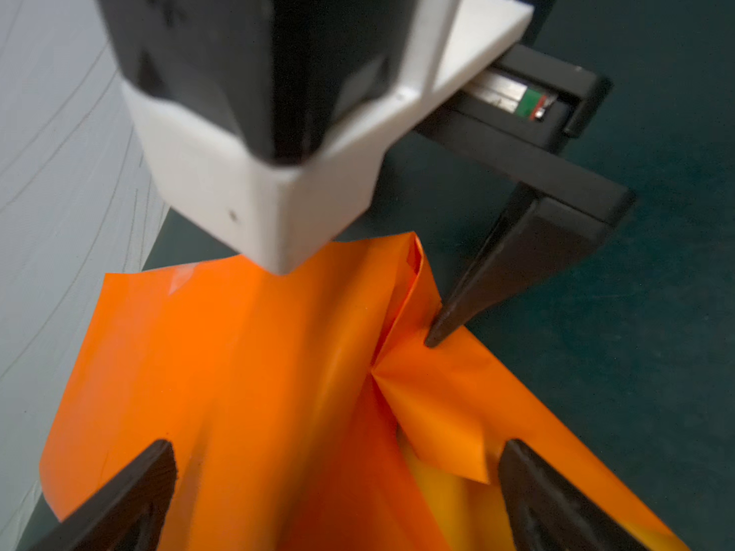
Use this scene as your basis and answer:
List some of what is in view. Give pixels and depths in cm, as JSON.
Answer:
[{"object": "gift box", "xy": [448, 501], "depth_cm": 12.6}]

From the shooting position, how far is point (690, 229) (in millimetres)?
130

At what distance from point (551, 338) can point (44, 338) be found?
19.38 inches

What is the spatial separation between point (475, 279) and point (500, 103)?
5.1 cm

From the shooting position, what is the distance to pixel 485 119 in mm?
88

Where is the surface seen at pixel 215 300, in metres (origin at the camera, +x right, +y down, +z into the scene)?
(-0.070, 0.011, 0.148)

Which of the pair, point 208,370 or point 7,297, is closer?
point 208,370

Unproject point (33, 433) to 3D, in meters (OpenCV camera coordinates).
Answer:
(-0.378, 0.167, 0.344)

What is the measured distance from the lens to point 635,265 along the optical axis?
0.441 feet

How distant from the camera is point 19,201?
1.082ft

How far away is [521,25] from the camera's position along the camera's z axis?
3.37 inches

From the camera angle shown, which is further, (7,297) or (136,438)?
(7,297)

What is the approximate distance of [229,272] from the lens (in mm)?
149

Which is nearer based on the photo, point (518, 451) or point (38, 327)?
point (518, 451)

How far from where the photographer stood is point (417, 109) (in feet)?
0.203

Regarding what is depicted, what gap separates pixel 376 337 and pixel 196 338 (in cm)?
8.7

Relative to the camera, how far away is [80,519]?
2.41 inches

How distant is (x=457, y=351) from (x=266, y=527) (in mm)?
90
